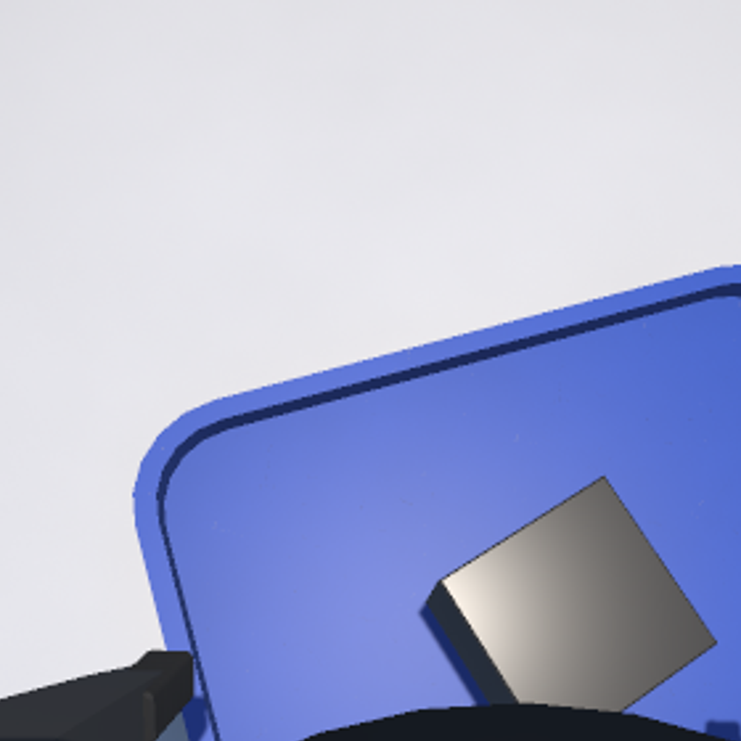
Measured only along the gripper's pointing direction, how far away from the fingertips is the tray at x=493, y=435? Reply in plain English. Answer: 0.095 m.
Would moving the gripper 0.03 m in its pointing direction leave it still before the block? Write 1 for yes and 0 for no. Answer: 1
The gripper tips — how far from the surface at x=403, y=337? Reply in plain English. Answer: The fingertips are 0.119 m from the surface at x=403, y=337.
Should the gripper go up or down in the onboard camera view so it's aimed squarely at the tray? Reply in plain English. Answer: Up.
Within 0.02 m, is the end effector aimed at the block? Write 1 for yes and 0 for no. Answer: 1
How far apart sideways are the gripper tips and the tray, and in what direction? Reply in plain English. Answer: Estimate: 0.009 m left.
